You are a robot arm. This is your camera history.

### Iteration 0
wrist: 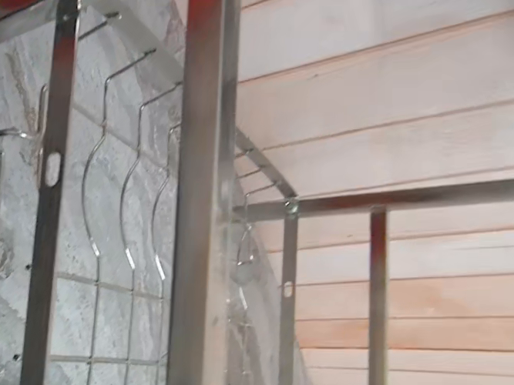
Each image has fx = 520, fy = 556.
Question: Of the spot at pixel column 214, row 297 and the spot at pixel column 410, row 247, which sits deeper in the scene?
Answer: the spot at pixel column 410, row 247

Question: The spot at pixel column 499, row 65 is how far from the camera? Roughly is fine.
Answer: 0.52 m

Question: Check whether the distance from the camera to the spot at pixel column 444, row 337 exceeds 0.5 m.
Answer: yes


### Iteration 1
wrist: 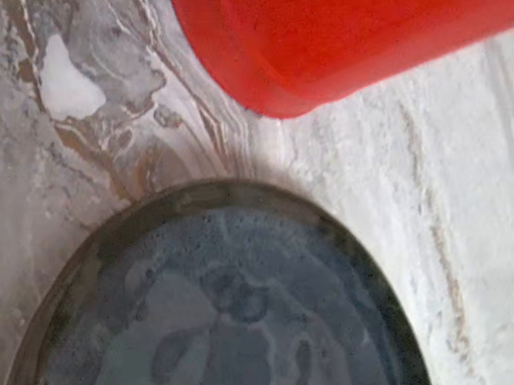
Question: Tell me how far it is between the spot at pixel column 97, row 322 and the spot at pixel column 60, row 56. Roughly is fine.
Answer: 0.07 m

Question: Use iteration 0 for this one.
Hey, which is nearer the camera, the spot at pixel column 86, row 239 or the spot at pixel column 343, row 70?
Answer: the spot at pixel column 86, row 239

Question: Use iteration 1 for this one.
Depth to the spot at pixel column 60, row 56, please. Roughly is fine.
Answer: 0.14 m


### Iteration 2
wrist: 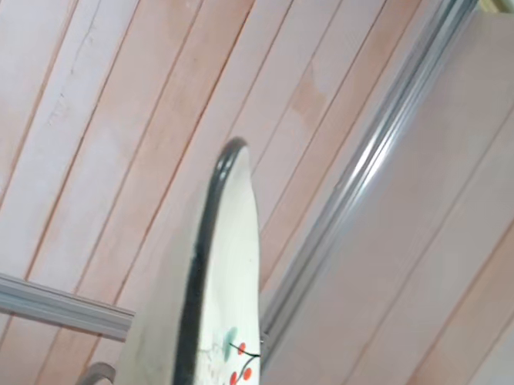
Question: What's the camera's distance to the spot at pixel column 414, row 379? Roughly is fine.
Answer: 0.75 m


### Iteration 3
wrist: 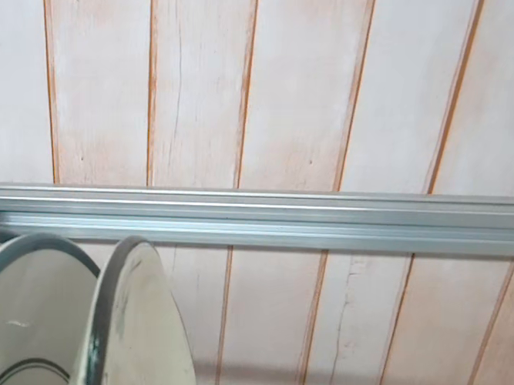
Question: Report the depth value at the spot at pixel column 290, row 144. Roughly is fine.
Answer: 0.42 m

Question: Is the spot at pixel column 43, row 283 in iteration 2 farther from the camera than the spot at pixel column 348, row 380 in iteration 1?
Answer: yes

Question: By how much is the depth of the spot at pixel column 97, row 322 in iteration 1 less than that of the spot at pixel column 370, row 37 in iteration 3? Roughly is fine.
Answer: 0.28 m


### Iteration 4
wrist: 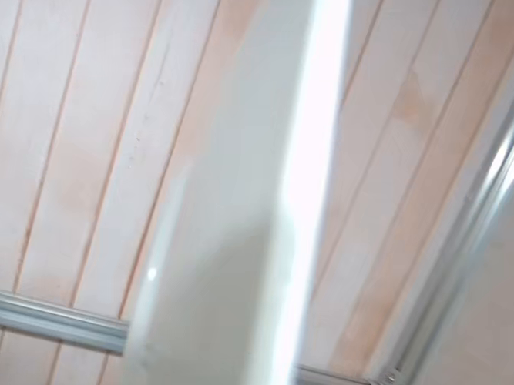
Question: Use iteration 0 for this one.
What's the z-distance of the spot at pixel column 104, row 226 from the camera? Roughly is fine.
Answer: 0.34 m

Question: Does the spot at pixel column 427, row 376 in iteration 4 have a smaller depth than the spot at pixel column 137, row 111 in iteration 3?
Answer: no

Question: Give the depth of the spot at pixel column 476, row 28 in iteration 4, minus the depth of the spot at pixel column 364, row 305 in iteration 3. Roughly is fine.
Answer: 0.31 m

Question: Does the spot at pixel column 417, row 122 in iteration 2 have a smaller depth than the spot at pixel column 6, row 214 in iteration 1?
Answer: no

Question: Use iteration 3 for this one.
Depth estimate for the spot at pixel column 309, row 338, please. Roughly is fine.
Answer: 0.47 m

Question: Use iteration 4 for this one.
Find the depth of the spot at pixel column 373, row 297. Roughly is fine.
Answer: 0.79 m

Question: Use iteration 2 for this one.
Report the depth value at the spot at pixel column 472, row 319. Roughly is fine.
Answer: 0.74 m

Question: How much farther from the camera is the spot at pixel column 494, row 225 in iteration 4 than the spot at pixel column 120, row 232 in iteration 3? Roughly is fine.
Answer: 0.43 m

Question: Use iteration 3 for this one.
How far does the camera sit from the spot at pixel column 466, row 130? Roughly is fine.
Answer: 0.43 m

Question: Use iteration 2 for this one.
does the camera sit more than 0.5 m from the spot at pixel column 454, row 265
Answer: yes

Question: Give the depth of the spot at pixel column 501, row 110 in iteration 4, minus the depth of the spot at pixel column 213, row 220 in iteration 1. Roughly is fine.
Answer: 0.66 m

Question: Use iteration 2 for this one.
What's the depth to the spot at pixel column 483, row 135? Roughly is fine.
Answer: 0.82 m

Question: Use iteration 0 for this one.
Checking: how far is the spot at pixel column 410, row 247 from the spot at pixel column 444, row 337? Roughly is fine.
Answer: 0.16 m

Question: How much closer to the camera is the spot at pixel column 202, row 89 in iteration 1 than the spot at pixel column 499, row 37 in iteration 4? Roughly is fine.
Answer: 0.61 m

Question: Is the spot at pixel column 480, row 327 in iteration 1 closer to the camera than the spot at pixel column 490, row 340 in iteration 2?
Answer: yes

